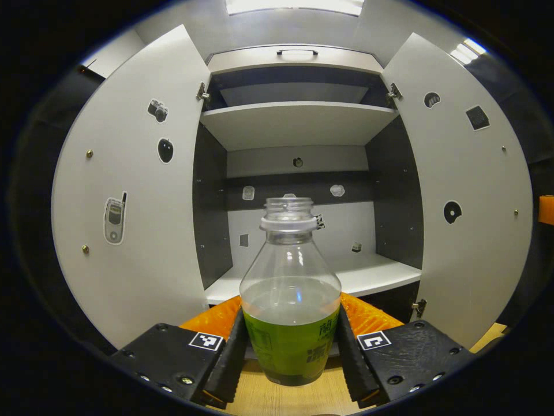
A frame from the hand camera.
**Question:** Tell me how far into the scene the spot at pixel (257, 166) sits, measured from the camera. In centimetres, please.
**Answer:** 56.7

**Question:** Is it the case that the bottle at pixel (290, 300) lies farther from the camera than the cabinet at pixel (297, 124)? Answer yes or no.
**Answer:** no

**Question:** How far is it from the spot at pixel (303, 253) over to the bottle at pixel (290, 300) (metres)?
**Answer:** 0.030

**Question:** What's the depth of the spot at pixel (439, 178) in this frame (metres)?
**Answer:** 0.229

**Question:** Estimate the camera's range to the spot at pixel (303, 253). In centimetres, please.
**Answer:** 9.6

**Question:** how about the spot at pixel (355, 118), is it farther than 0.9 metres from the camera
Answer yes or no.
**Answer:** no

